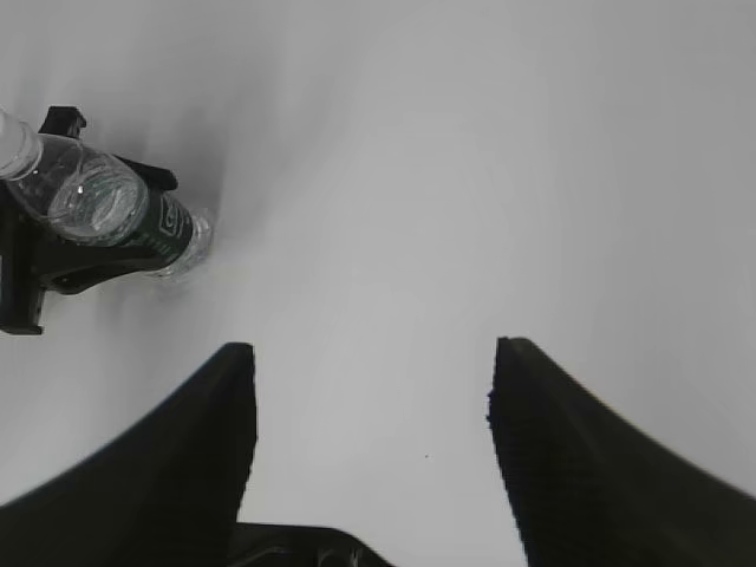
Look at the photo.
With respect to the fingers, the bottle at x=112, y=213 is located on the left.
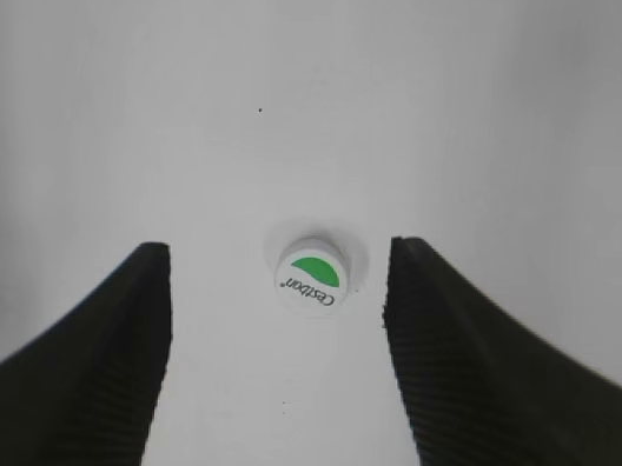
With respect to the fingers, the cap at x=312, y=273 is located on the right.
